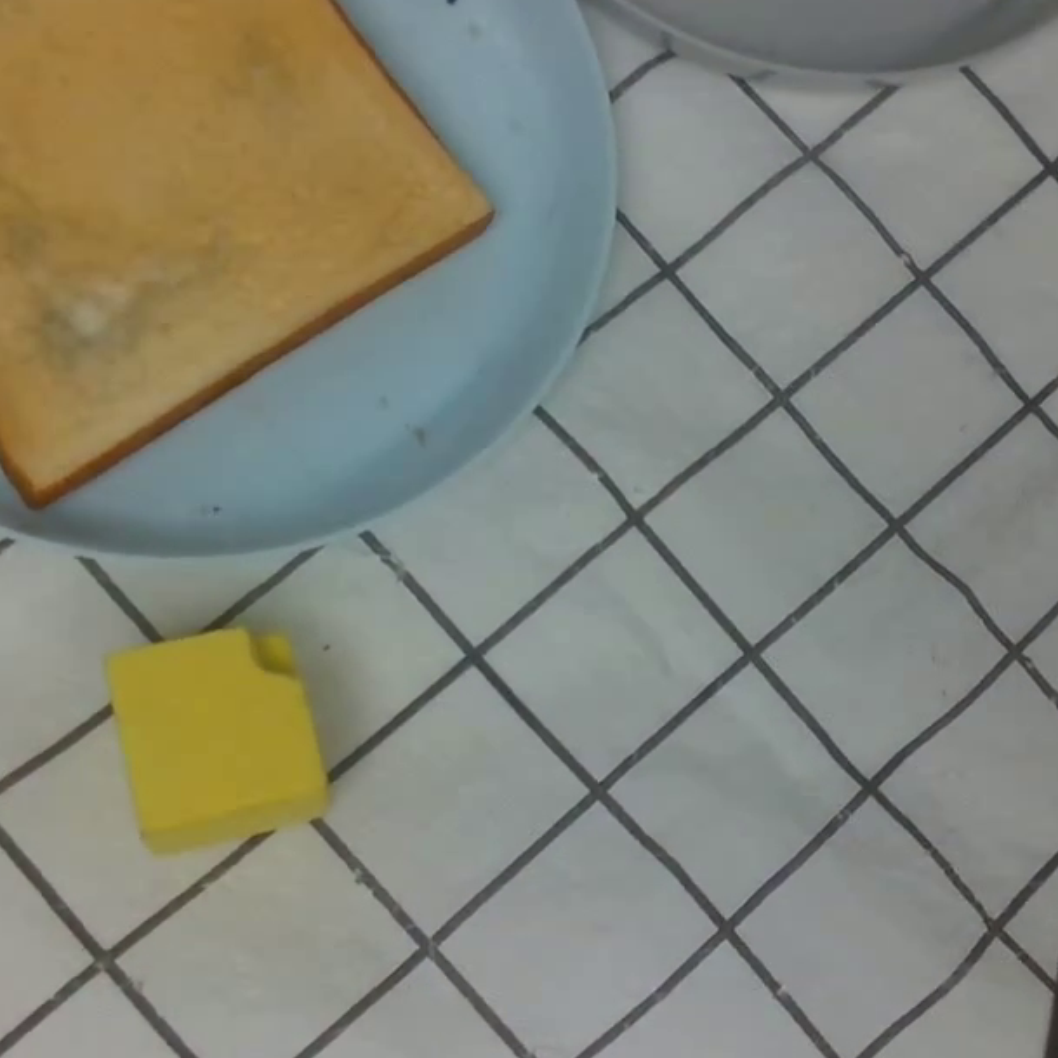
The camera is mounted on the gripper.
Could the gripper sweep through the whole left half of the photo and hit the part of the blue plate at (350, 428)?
Yes
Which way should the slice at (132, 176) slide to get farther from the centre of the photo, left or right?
Left
